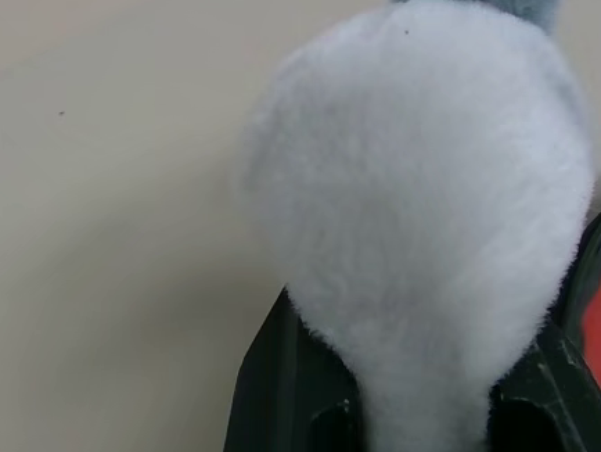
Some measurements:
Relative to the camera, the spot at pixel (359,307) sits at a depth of 0.062 meters.
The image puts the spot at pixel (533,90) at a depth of 0.062 meters.
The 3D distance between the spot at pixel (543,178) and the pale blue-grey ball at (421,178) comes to 0.014 meters.
